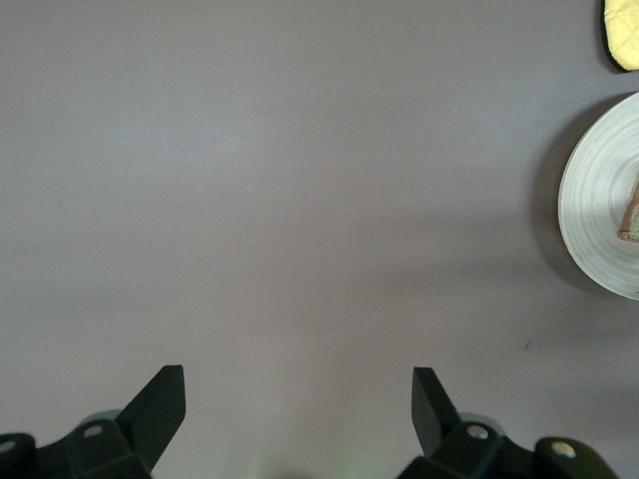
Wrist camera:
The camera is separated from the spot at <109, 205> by 58.4 cm.
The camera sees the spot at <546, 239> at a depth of 57.7 cm.
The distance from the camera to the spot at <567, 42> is 52.6 cm.
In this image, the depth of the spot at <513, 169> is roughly 55.9 cm.
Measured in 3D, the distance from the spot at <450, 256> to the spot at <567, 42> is 33.4 cm.
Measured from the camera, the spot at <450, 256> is 58.5 cm away.
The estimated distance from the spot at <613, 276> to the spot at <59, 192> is 82.7 cm.
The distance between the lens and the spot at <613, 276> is 55.0 cm.
